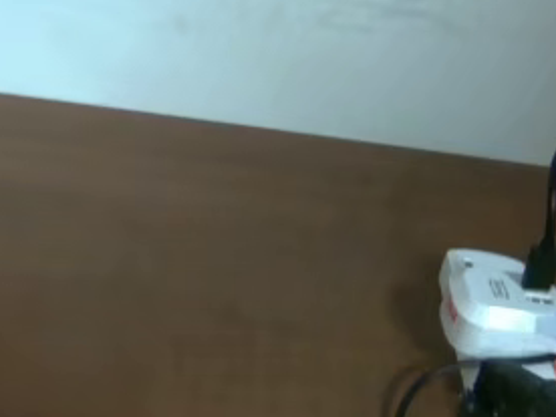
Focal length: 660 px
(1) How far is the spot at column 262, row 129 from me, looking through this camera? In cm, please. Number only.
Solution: 65.9
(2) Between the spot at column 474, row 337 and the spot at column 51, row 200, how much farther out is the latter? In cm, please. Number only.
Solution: 10.5
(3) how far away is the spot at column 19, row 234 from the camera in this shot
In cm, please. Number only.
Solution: 46.8
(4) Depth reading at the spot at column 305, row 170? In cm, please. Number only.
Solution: 60.9
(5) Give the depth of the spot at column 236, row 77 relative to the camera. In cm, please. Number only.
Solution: 63.1
